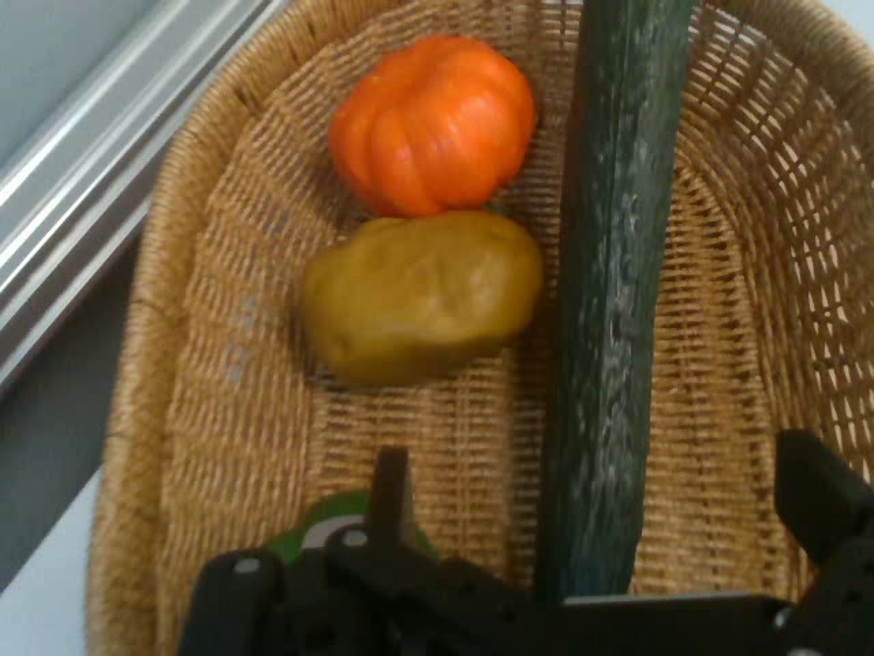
To fit around the yellow vegetable @ <417, 297>, the fingers should spread 5.7 centimetres.
The estimated length of the yellow vegetable @ <417, 297> is 8.8 centimetres.
Comparing how far the cucumber @ <623, 123> and the basket @ <235, 431> are from the camera, the nearer is the cucumber.
The distance separating the basket @ <235, 431> and the cucumber @ <623, 123> is roughly 17.1 centimetres.
